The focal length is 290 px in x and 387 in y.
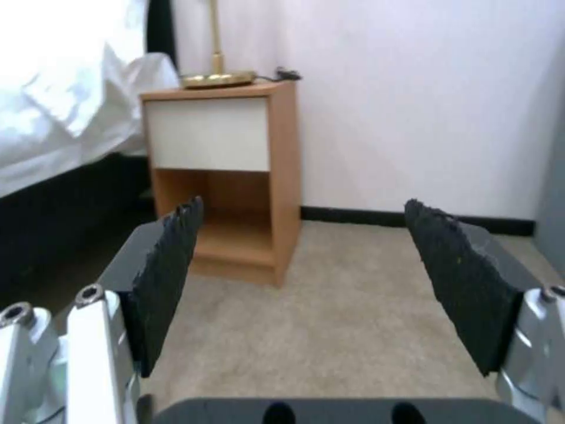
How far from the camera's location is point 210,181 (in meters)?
1.178

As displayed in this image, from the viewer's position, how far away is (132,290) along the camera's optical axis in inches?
3.07

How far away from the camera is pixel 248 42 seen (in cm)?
108.6

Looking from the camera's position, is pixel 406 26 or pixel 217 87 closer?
pixel 217 87

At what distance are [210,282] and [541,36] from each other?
1.149 metres

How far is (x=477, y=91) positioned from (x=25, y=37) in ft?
3.974

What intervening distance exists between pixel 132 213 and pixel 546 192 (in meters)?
1.611

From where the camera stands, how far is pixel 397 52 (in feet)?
3.170

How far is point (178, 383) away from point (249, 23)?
36.53 inches

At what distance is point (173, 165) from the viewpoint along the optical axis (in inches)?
32.94

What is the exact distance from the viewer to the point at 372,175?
108.7 cm

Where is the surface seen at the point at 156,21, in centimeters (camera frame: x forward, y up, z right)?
(107.8, 54.0, -48.1)

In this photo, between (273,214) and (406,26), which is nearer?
(273,214)

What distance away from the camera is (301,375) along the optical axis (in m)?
0.629

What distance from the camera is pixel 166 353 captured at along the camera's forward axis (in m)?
0.694

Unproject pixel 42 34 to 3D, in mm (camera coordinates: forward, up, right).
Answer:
(588, 274, -497)

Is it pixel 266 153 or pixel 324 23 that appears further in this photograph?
pixel 324 23

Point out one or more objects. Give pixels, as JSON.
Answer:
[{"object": "nightstand", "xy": [223, 170]}]
